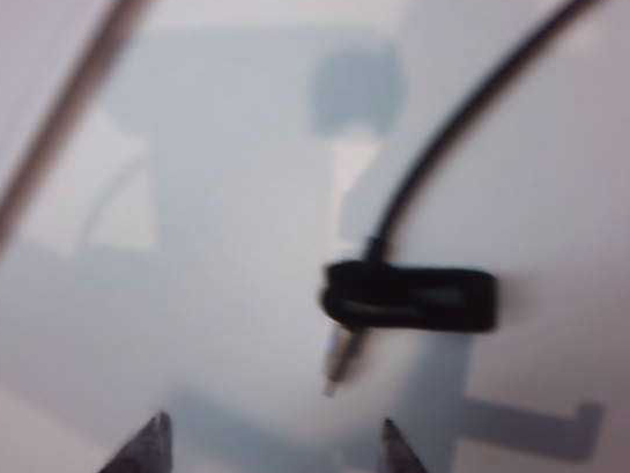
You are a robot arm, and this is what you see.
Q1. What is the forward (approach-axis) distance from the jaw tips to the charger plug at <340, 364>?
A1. The axial distance from the jaws to the charger plug at <340, 364> is 2.0 inches.

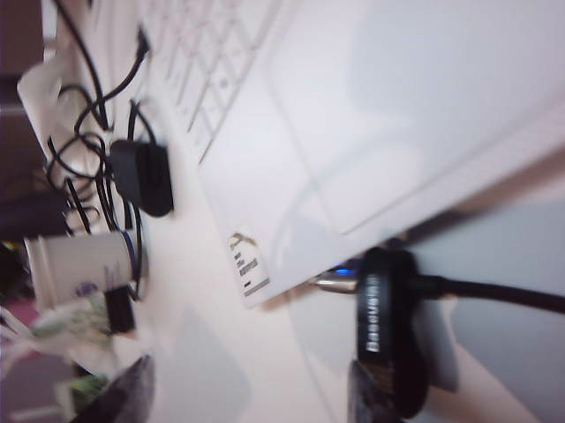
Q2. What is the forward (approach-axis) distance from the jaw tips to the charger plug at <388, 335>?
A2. The axial distance from the jaws to the charger plug at <388, 335> is 0.6 inches.

